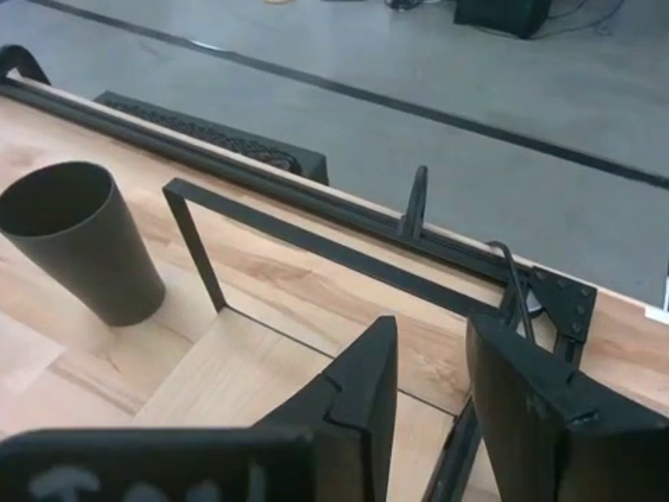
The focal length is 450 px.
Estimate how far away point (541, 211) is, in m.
1.690
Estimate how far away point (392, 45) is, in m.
2.433
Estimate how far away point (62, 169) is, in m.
0.338
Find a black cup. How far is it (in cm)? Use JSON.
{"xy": [62, 216], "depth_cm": 35.7}
